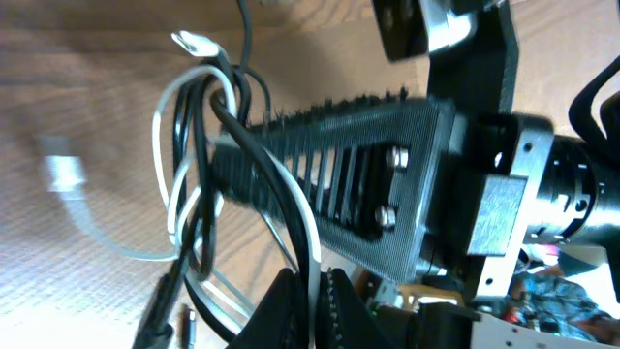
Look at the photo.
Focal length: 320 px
Q1. Of the two, the spot at (x=157, y=212) and the spot at (x=596, y=213), which is closest to the camera? Tell me briefly.
A1. That's the spot at (x=596, y=213).

Q2. How far back from the lens is the spot at (x=55, y=53)? Tell me briefly.
A2. The depth is 185 mm.

Q3. Please tell me the depth of the spot at (x=289, y=329) as seen from the camera. Tell me briefly.
A3. Maybe 67 mm.

Q4. What distance separates the spot at (x=405, y=257) from the spot at (x=363, y=152)? Tell me briefly.
A4. My estimate is 34 mm.

Q5. Next, the distance between the spot at (x=55, y=53) and the spot at (x=135, y=59). Tell me briefly.
A5. That's roughly 47 mm.

Q6. Need the farther of the spot at (x=405, y=257) and the spot at (x=135, y=59) from the camera. Tell me briefly.
A6. The spot at (x=135, y=59) is the farther one.

Q7. Give me the range from the camera to the spot at (x=363, y=152). Tell me briefly.
A7. It's about 97 mm away.

Q8. Estimate, in the real 3D scene, the distance from the spot at (x=289, y=329) to the spot at (x=157, y=212). Tell me briefly.
A8. Looks like 200 mm.

